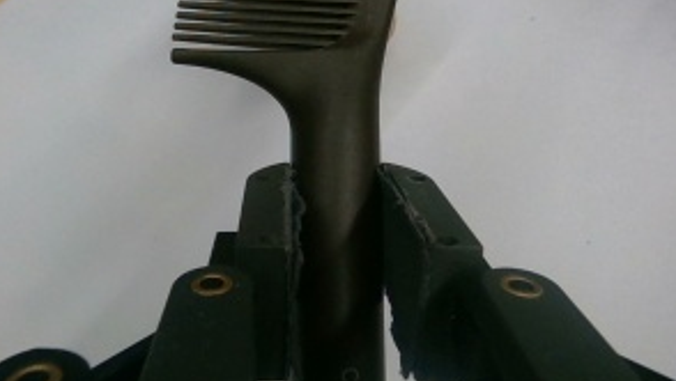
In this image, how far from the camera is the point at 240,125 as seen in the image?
276mm

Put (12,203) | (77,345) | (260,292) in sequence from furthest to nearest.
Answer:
(12,203)
(77,345)
(260,292)

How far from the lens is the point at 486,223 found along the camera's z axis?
0.852 ft

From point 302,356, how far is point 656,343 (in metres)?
0.217

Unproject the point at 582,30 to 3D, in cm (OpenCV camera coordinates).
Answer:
(14.7, -9.7, 31.2)

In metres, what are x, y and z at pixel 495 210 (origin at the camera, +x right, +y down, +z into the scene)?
(0.079, 0.010, 0.263)

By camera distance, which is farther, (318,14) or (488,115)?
(488,115)

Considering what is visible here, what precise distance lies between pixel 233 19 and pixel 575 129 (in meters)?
0.246

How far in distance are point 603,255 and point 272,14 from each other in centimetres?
22.8

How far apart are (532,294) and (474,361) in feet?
0.041

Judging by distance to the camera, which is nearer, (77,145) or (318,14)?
(318,14)

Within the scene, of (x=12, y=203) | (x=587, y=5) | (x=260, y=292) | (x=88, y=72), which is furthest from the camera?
(x=587, y=5)

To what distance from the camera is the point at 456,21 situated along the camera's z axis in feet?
1.021

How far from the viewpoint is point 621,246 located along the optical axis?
0.849 ft

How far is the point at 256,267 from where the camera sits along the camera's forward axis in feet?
0.245

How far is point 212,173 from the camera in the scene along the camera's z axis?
0.865 ft

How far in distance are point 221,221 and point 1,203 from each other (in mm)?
121

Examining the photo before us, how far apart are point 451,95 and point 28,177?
0.788 feet

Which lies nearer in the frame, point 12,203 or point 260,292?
point 260,292

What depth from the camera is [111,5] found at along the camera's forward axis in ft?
1.012

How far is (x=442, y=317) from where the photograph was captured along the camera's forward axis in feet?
0.258

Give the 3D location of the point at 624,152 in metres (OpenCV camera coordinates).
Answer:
(0.152, -0.021, 0.280)

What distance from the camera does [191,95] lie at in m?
0.283
